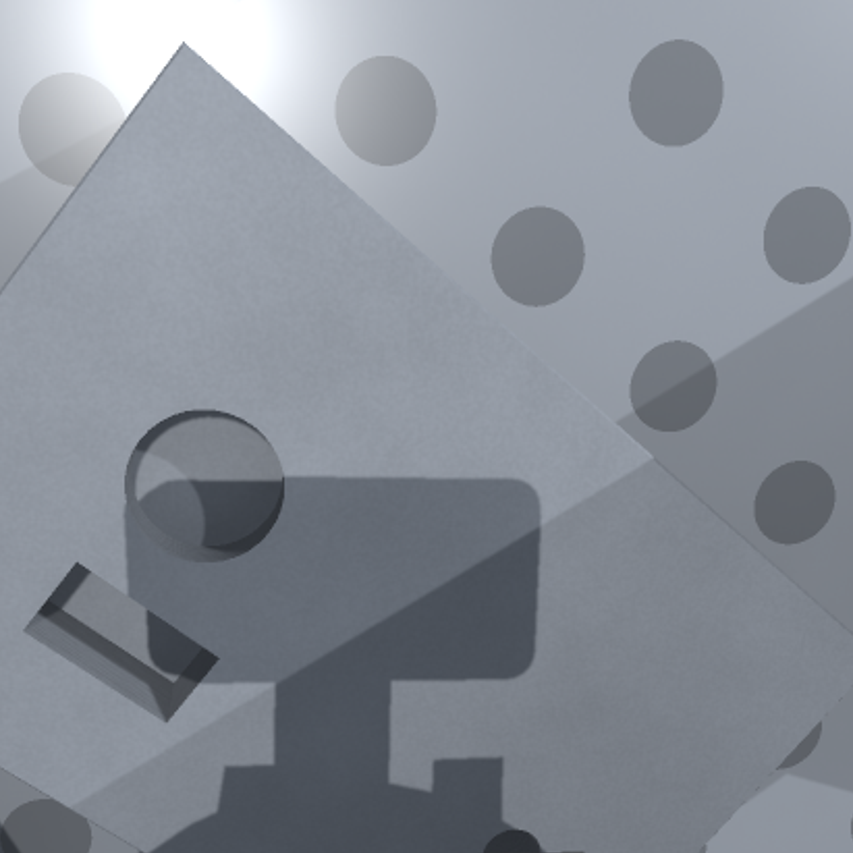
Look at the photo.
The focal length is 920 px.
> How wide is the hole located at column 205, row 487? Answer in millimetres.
approx. 24 mm
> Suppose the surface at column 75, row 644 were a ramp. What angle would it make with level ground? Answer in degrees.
approx. 90°
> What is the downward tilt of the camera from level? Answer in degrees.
approx. 76°
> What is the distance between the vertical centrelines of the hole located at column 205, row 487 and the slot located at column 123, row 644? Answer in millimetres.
approx. 28 mm
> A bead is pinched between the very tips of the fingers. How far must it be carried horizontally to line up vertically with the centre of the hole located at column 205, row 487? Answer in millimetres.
approx. 36 mm
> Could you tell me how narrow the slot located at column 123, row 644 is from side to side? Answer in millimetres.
approx. 14 mm
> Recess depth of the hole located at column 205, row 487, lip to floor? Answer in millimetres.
approx. 9 mm
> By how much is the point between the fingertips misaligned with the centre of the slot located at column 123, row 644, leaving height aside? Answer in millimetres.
approx. 33 mm
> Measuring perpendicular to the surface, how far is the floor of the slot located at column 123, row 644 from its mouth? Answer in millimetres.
approx. 15 mm
